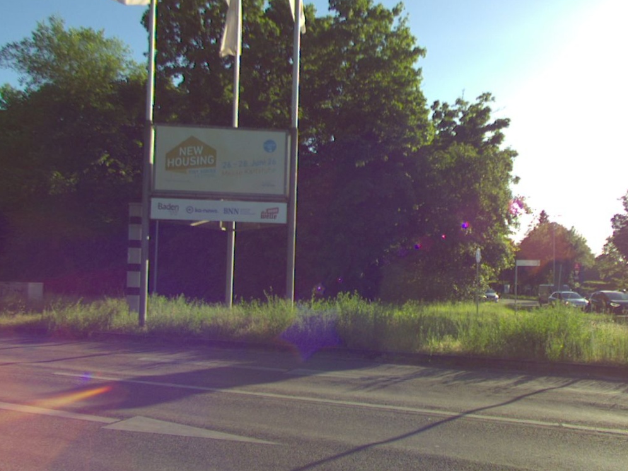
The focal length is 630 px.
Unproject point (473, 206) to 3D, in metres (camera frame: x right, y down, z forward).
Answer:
(8.47, -1.48, 32.89)

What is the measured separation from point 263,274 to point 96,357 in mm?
21560

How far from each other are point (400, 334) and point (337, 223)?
20523 millimetres

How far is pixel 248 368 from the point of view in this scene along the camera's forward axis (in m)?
9.96

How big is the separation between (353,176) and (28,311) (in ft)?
66.3

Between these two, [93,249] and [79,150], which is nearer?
[93,249]

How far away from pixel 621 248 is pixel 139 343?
7101 centimetres

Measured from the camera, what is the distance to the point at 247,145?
14.4 meters

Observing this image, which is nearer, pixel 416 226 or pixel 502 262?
pixel 502 262

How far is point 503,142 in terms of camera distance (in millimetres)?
39820

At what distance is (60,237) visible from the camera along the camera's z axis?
38.1m

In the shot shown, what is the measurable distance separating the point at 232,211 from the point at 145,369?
5.16 m

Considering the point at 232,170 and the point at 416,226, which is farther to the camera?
the point at 416,226

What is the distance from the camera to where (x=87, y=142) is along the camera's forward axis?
38198mm

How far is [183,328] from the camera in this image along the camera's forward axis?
13.2m

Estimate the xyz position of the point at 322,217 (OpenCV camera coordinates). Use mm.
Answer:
(510, -893, 33615)

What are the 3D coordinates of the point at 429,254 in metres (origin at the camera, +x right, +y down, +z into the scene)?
(5.92, 0.95, 31.66)

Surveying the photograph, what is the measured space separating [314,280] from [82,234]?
13459 mm

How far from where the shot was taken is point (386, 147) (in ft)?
103

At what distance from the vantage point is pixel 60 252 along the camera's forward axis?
38858 millimetres

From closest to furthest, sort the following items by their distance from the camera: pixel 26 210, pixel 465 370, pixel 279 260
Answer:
pixel 465 370 < pixel 279 260 < pixel 26 210

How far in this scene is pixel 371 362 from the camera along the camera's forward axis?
10.4m

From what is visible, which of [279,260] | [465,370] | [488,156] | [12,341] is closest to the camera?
[465,370]
